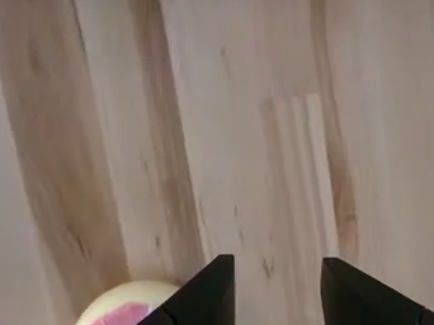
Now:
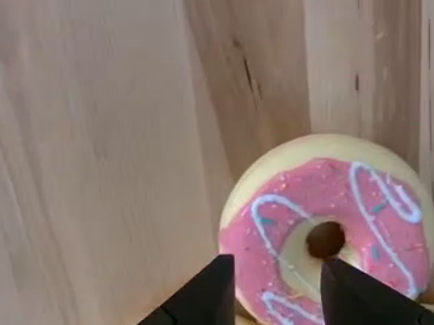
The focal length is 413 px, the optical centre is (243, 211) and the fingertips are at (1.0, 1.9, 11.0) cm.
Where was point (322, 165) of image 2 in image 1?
[132, 307]
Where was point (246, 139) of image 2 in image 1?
[83, 286]
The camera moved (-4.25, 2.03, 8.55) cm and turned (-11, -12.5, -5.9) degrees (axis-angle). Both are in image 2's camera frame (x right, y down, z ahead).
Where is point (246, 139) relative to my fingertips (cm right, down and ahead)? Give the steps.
Same point in image 1: (83, 286)
Lens distortion: small
Without the rotation = (83, 286) rotated by (11, 12.5, 5.9) degrees = (179, 193)
Disparity in x = 179 - 246 = -67 px
Pixels from centre = 179 - 243 = -64 px
Depth = (focal length * move right - pixels from centre * move ahead) / disparity = (413 * (-4.25) - (-64) * 8.55) / (-67) = (-1755.25 - (-547.2)) / (-67) = -1208.05 / (-67) = 18.0 cm
Right of the camera = (x - centre x) * depth / focal length = (246 - 243) * 18.0 / 413 = 0.1 cm
Down from the camera = (y - centre y) * depth / focal length = (139 - 211) * 18.0 / 413 = -3.1 cm
Offset = (right, down, depth) - fingertips = (0.1, -3.1, 18.0) - (1.0, 1.9, 11.0) = (-0.9, -5.0, 7.0) cm
Is that point where the fingertips would close? no
